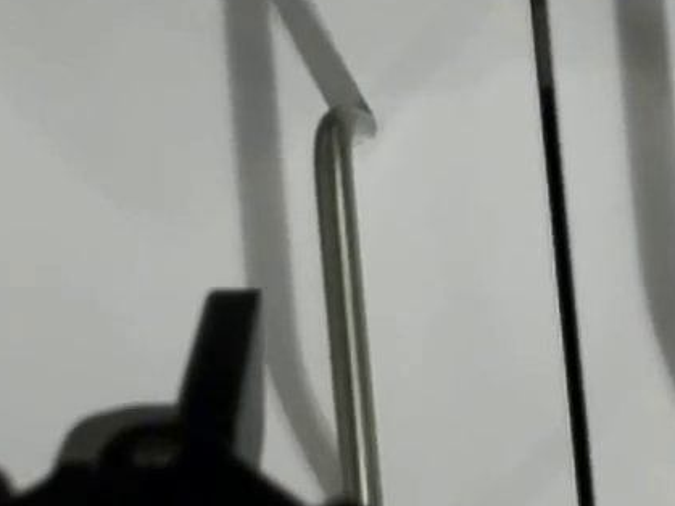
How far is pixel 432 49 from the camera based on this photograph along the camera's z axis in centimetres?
25.9

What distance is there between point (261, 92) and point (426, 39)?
39 mm

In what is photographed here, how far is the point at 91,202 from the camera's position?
0.914ft

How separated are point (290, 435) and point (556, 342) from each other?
6.4 centimetres

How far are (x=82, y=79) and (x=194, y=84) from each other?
28 millimetres

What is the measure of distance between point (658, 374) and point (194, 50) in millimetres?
126

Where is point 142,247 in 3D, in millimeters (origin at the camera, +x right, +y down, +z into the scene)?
(-45, -1, 276)

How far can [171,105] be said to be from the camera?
27.3 cm

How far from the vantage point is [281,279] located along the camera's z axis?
0.269 meters

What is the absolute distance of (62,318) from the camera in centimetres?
28.1

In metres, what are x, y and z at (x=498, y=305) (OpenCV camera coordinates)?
(0.035, 0.011, 0.258)

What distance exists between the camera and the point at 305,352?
26.8 centimetres

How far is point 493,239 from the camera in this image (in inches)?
10.16

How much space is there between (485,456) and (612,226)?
5.7cm

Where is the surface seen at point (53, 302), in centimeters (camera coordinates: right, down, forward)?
(-6.7, 1.1, 28.1)

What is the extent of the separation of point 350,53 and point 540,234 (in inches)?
2.30

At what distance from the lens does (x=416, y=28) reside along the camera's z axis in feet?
0.853

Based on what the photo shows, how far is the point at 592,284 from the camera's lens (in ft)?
0.831
